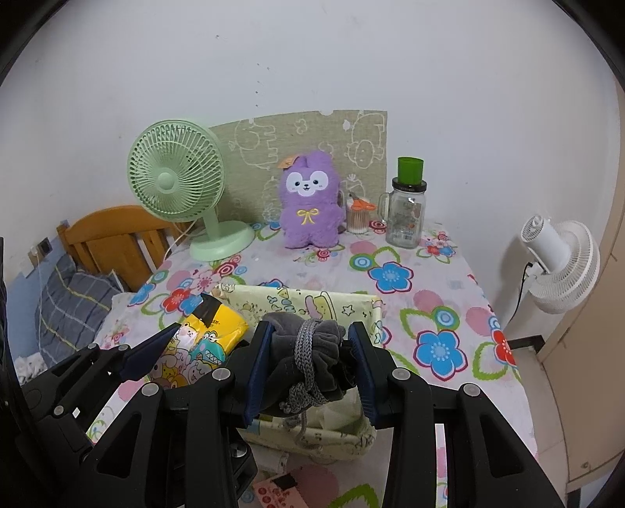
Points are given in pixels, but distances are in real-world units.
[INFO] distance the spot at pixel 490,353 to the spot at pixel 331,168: 0.47 metres
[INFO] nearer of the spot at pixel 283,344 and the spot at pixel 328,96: the spot at pixel 283,344
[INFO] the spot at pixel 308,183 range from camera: 0.48 metres
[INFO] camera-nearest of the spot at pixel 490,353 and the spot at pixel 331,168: the spot at pixel 490,353
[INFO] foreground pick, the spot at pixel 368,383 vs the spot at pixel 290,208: the spot at pixel 368,383
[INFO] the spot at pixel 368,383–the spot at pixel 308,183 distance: 0.46 metres
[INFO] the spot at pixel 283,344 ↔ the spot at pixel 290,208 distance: 0.42 metres
